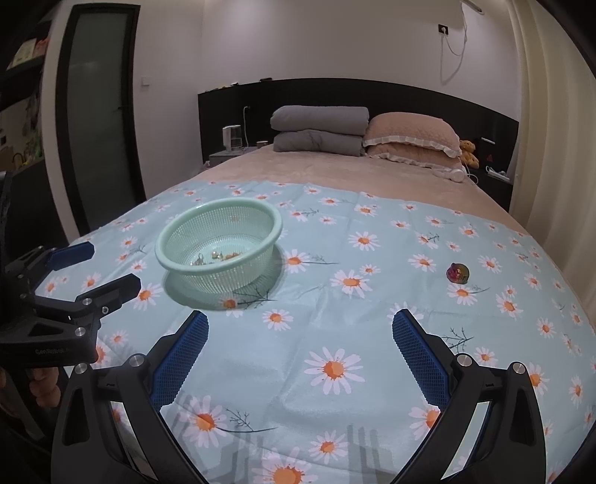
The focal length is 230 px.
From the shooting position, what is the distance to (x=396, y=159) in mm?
1269

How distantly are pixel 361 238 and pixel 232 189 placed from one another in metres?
0.48

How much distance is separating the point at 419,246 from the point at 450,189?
0.64 meters

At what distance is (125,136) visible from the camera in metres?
1.25

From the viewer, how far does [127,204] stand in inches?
57.23

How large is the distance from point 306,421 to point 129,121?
2.03 metres

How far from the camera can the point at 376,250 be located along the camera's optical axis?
416mm

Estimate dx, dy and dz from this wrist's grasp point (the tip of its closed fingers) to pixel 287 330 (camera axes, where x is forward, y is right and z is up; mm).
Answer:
(141, -14, -65)

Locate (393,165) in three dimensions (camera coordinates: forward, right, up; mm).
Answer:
(1134, 531, 457)

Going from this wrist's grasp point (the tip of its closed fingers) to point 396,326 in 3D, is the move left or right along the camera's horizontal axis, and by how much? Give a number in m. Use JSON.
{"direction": "right", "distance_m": 0.049}

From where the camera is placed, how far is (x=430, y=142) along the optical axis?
1113 millimetres

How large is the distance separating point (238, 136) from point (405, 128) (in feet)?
4.26

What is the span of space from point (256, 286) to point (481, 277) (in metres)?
0.41

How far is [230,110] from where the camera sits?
5.943 feet

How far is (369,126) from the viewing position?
4.208ft

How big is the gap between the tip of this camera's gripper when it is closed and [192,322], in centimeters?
6.1

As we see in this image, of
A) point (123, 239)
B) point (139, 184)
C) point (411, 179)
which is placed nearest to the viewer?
point (123, 239)

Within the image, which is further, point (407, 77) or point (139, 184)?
point (139, 184)

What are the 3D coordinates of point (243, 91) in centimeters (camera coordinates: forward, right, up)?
(168.6, -48.3, 141.9)

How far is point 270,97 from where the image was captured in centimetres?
164.6

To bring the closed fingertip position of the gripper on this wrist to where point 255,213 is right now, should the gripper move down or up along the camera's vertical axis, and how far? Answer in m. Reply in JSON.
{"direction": "up", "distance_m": 0.099}

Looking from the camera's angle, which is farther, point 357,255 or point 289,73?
point 289,73

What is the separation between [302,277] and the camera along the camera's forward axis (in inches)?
13.83

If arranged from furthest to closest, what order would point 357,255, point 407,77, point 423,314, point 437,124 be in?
point 407,77
point 437,124
point 357,255
point 423,314

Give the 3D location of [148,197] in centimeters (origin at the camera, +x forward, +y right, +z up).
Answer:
(163.9, -128.4, 43.8)

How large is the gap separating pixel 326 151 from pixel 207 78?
1.59 meters

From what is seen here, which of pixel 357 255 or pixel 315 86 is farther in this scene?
pixel 315 86
